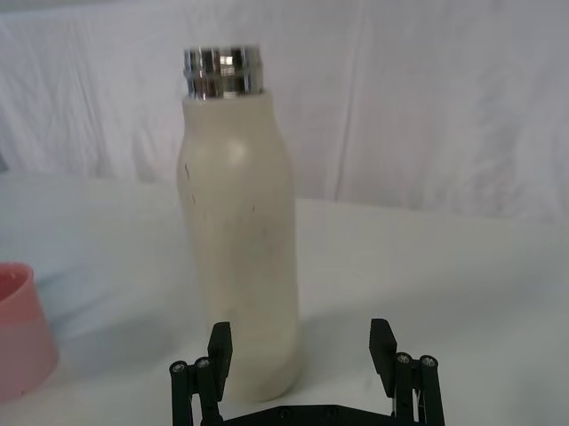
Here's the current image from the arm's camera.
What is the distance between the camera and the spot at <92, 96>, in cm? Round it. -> about 69 centimeters
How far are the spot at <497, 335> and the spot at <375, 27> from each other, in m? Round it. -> about 0.41 meters
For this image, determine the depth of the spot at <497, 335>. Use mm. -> about 289 millimeters
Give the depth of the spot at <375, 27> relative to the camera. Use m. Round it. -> about 0.47 meters
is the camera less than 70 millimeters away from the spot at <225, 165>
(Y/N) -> N
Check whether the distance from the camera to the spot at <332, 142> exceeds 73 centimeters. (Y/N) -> N
